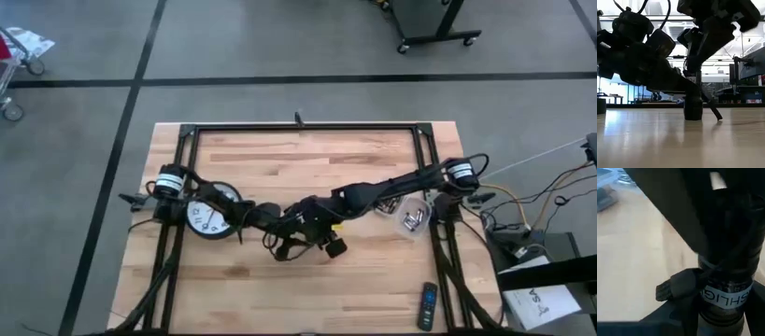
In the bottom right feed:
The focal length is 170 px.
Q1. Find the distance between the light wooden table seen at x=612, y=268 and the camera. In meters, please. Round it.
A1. 0.19 m from the camera.

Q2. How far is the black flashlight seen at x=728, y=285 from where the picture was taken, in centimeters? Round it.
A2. Estimated at 7 cm.

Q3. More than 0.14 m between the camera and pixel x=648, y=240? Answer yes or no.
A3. yes

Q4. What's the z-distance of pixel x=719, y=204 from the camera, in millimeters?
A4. About 55 mm from the camera.

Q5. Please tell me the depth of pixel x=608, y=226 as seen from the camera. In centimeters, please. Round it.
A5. I'd estimate 26 cm.

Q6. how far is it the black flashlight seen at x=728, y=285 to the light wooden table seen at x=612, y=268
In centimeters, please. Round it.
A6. About 15 cm, straight-line.

